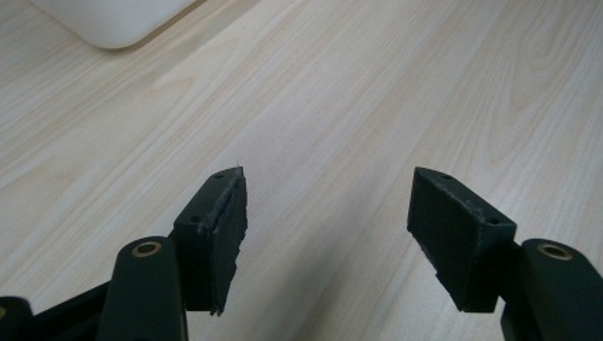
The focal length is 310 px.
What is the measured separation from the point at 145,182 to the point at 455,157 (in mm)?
162

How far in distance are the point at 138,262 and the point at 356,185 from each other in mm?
112

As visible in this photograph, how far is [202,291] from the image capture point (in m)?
0.074

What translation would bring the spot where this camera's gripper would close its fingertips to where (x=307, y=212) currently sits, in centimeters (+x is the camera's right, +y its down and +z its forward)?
(-0.7, 1.3, 3.7)

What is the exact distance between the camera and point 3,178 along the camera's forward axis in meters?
0.154

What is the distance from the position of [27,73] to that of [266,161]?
156 mm

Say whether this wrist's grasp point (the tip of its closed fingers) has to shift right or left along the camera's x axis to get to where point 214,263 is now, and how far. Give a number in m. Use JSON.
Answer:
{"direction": "left", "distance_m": 0.030}

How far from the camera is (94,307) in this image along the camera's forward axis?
0.064 m

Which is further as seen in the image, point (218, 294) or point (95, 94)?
point (95, 94)

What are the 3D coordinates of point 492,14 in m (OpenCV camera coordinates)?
(0.135, -0.110, 0.216)

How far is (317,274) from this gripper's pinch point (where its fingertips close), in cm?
4.6

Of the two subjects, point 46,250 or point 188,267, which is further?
point 46,250

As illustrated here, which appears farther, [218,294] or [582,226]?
[582,226]

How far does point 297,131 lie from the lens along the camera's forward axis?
0.170m

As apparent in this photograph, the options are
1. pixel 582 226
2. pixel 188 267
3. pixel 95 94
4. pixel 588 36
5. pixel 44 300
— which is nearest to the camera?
pixel 188 267

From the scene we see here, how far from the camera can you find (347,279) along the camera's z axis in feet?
0.451

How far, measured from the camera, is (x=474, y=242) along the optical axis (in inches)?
2.41

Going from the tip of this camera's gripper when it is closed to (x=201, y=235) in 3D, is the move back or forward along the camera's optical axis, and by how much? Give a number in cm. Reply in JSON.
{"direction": "back", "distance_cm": 4.3}

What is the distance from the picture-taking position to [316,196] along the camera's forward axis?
0.154 m

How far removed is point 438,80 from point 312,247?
130mm

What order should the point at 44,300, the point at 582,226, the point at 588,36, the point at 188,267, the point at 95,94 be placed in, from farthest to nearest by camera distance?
the point at 588,36, the point at 95,94, the point at 582,226, the point at 44,300, the point at 188,267

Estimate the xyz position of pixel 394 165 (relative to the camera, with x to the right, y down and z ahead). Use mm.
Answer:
(49, -3, 163)

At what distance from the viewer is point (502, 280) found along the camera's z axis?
0.064m

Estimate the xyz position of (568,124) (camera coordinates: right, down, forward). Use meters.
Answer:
(0.154, -0.027, 0.177)

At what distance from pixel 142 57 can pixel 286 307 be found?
169 mm

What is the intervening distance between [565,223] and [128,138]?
228mm

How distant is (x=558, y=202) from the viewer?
0.512 ft
